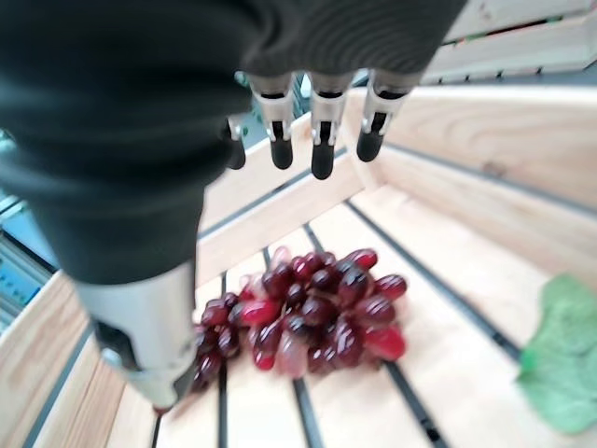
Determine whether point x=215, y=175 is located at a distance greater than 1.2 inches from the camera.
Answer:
yes
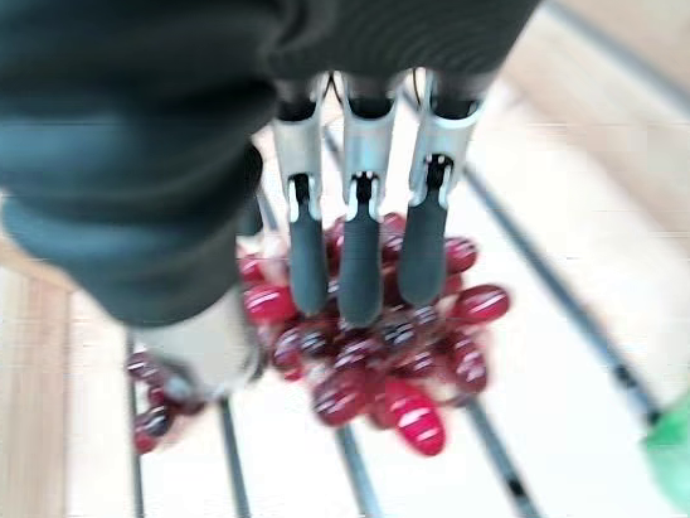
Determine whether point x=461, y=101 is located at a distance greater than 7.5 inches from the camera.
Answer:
no
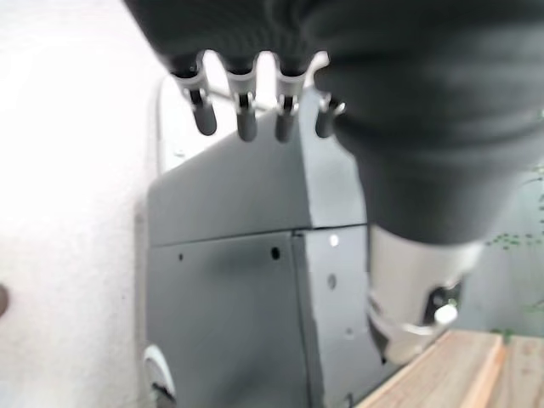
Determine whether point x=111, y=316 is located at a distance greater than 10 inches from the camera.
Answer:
yes
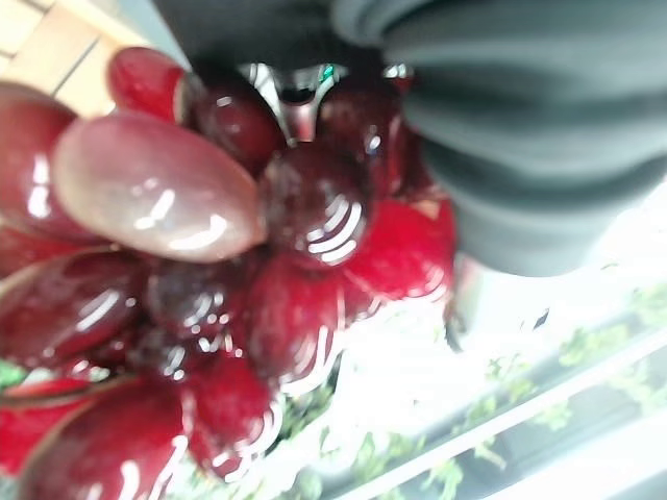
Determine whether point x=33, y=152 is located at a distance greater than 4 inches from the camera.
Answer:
no
